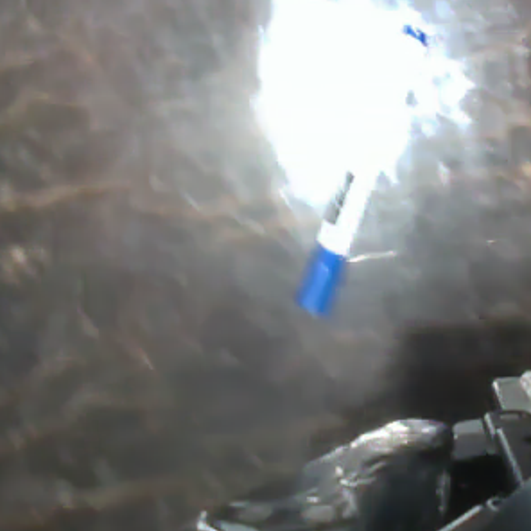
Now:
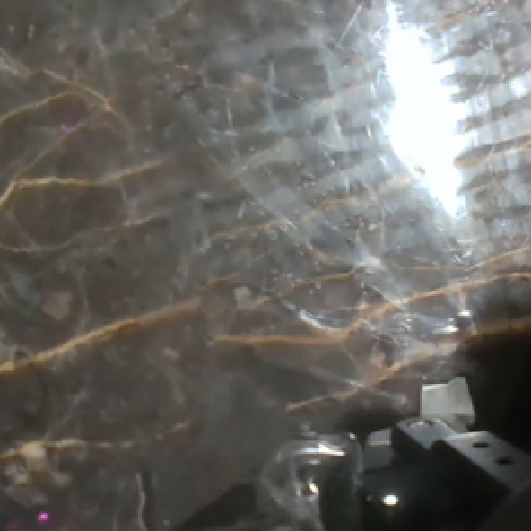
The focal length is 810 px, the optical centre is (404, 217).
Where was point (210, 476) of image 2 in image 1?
[120, 278]
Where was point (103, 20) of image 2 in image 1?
[94, 8]
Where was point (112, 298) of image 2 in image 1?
[76, 169]
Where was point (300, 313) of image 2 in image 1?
[185, 193]
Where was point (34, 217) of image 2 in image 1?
[37, 116]
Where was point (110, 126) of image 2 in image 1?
[89, 70]
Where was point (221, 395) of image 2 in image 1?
[133, 233]
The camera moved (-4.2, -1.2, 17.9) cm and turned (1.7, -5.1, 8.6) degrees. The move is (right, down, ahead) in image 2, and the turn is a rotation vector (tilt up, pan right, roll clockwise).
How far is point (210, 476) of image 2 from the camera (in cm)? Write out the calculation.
In image 1: (120, 278)
Lens distortion: small
Without the rotation = (120, 278) rotated by (-1.7, 5.1, -8.6) degrees = (211, 336)
Parallax in y = 336 - 476 = -140 px
Pixels from centre = 336 - 217 = 119 px
Depth = (focal length × move down - pixels from centre × move ahead) / parallax = (810 × (-1.2) - 119 × 17.9) / (-140) = (-972 - 2130.1) / (-140) = -3102.1 / (-140) = 22.2 cm
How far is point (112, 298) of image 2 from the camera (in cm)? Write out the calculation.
In image 1: (76, 169)
Lens distortion: small
Without the rotation = (76, 169) rotated by (-1.7, 5.1, -8.6) degrees = (156, 237)
Parallax in y = 237 - 298 = -61 px
Pixels from centre = 237 - 217 = 20 px
Depth = (focal length × move down - pixels from centre × move ahead) / parallax = (810 × (-1.2) - 20 × 17.9) / (-61) = (-972 - 358) / (-61) = -1330 / (-61) = 21.8 cm
